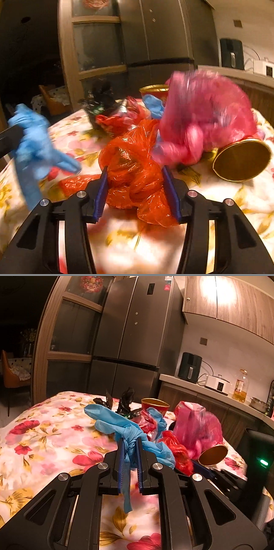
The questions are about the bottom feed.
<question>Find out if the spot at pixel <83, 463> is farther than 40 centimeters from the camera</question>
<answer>no</answer>
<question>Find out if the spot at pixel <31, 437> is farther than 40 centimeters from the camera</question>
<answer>no</answer>
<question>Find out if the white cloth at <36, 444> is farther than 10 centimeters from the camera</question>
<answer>yes</answer>
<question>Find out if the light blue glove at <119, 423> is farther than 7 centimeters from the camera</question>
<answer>yes</answer>
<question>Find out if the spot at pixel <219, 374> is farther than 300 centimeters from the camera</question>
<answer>no</answer>
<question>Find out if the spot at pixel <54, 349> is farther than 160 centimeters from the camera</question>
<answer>no</answer>
